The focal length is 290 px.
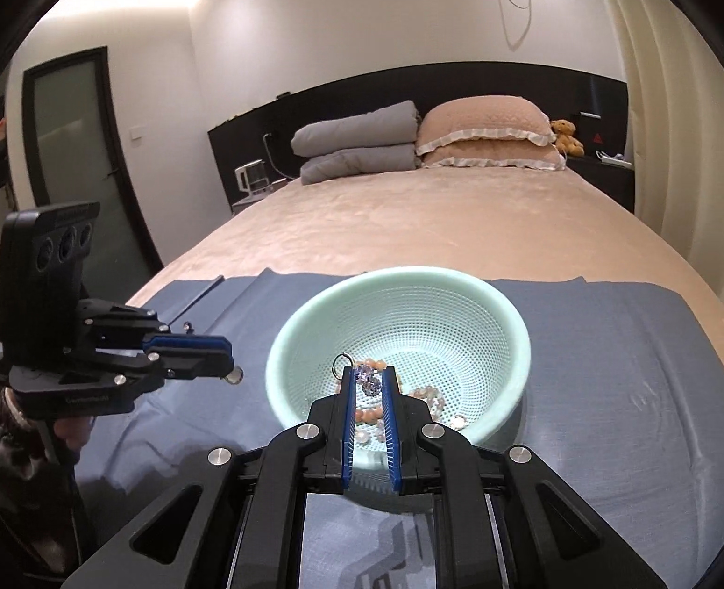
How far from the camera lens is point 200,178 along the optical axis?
6.074 ft

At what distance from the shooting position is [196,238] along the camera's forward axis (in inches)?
74.24

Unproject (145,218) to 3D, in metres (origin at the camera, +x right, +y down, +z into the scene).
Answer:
(-1.421, -0.514, 1.450)

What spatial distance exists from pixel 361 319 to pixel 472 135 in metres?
1.160

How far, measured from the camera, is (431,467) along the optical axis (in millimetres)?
67

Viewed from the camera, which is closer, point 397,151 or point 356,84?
point 397,151

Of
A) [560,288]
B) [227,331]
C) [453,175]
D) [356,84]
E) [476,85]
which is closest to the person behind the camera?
[560,288]

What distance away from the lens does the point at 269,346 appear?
34.8 centimetres

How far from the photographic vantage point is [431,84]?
1262mm

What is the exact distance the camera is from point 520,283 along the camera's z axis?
358 millimetres

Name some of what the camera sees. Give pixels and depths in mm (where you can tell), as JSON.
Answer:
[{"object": "crystal earring", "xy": [369, 382], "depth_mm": 125}, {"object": "mint green mesh basket", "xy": [518, 340]}]

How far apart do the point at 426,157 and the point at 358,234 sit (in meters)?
0.852

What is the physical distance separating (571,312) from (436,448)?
0.313 meters

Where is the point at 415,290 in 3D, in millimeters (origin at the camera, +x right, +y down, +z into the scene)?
(55, -5, 292)

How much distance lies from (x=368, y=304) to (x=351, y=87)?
1.669 m

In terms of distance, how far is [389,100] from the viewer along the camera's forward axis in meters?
1.387

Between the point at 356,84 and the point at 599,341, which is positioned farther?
the point at 356,84

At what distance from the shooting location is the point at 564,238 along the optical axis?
449 millimetres
